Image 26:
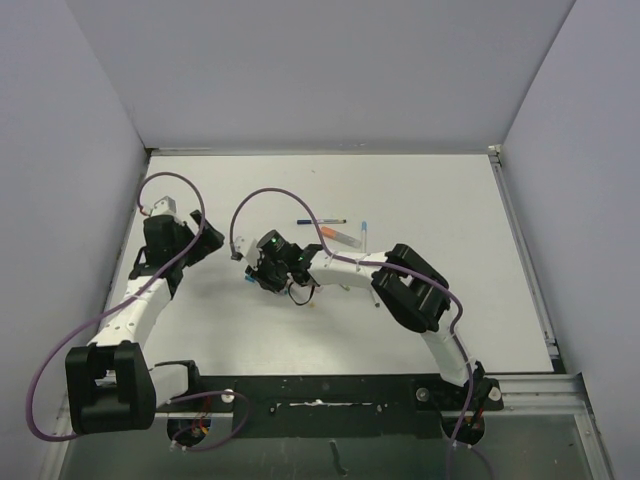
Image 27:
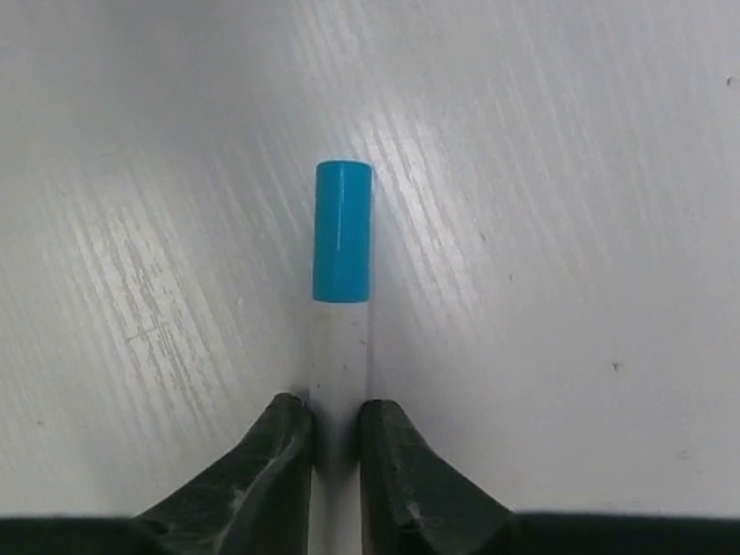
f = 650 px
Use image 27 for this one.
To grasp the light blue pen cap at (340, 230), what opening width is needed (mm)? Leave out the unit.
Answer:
12
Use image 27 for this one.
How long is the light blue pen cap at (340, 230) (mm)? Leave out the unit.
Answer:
29
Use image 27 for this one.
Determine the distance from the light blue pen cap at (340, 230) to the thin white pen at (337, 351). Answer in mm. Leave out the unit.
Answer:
25
